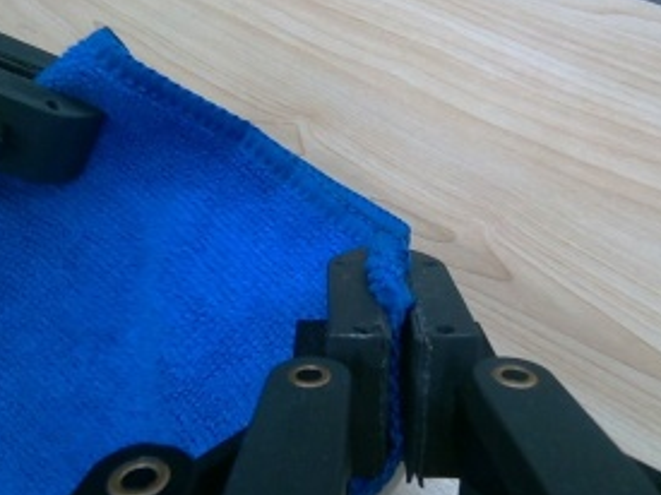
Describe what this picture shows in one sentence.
Black gripper fingers pinch a corner of a blue cloth above a light wood-grain surface, with another black gripper-like part at the cloth's far corner on the left.
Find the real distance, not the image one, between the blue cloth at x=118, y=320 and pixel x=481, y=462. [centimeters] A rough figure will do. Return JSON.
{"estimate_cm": 8}
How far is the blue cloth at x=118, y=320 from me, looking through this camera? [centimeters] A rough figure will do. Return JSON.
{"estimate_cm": 11}
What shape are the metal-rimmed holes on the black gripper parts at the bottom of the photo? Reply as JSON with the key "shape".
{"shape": "round"}
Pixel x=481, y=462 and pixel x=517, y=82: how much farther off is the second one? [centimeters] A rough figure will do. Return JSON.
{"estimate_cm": 17}
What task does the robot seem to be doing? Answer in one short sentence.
It seems to be handling a piece of fabric, perhaps to fold or spread it.
